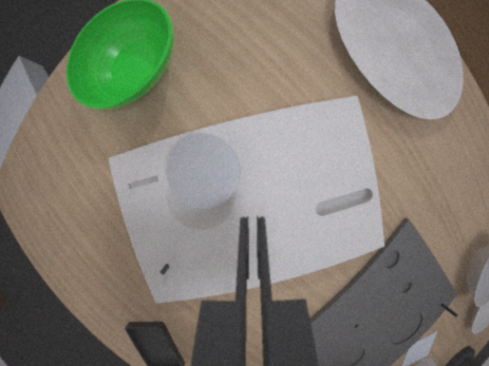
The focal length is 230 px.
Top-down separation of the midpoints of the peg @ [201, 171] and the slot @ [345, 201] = 110 mm
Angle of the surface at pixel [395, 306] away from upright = 90°
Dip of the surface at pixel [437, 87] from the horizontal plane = 23°
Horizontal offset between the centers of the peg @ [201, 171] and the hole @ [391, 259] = 189 mm
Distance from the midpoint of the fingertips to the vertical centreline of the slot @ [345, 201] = 75 mm
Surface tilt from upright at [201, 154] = 90°
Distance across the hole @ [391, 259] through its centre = 20 mm
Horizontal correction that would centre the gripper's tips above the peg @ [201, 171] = 46 mm
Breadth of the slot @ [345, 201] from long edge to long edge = 12 mm
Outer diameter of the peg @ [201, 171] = 50 mm
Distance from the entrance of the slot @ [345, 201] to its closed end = 9 mm
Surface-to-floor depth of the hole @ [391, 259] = 5 mm
